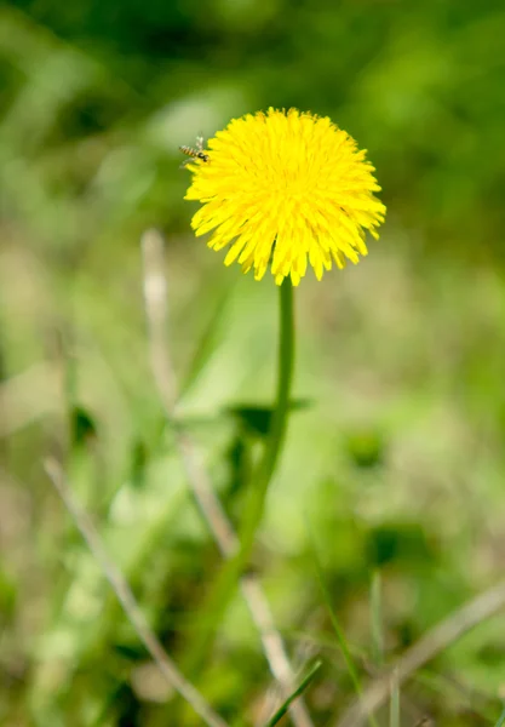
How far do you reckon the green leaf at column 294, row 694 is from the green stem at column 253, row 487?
4.7 centimeters or so.
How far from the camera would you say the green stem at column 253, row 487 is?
Somewhere near 24.1 centimeters.
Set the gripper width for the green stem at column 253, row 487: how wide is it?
Best guess: 0.4 centimeters.
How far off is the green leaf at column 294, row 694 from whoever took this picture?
About 21.2 centimeters from the camera.
